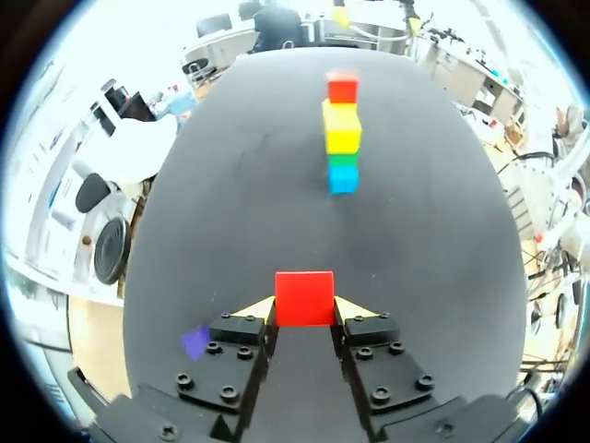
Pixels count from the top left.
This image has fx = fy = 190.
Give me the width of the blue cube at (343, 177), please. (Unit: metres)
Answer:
roughly 0.035 metres
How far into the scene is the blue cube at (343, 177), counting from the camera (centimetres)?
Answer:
roughly 21.4 centimetres
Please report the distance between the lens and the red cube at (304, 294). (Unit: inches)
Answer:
roughly 4.0 inches
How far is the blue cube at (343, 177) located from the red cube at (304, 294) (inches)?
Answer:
roughly 6.0 inches
